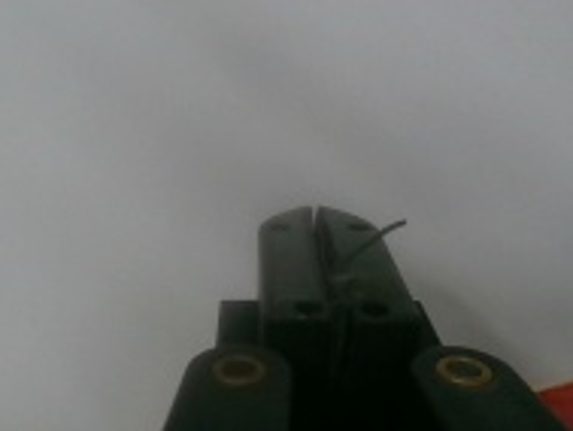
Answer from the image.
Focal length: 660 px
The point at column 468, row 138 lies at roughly 0.164 metres from the camera.
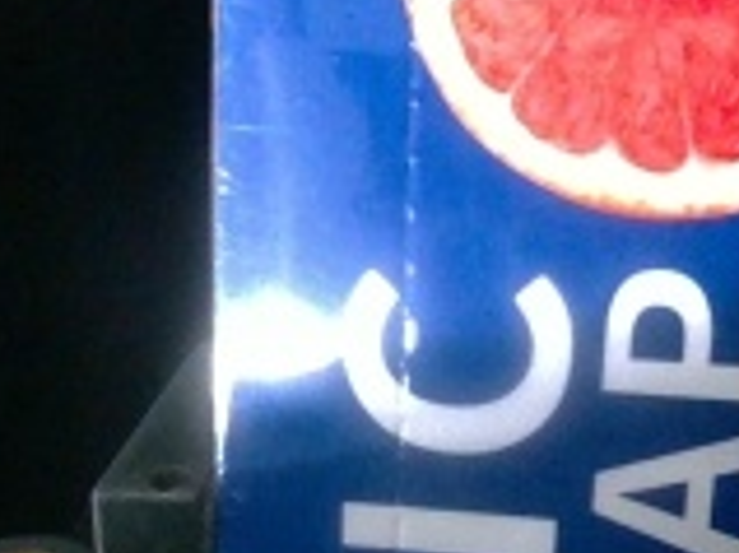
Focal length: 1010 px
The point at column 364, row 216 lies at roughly 0.068 metres from the camera.
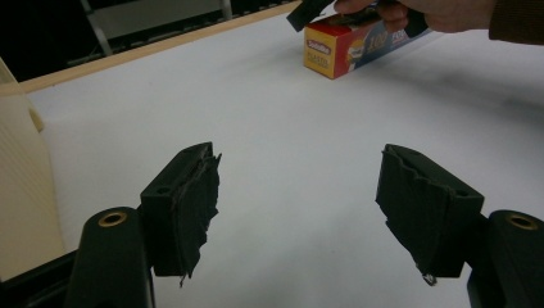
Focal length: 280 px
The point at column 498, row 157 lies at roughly 0.235 metres from the camera.
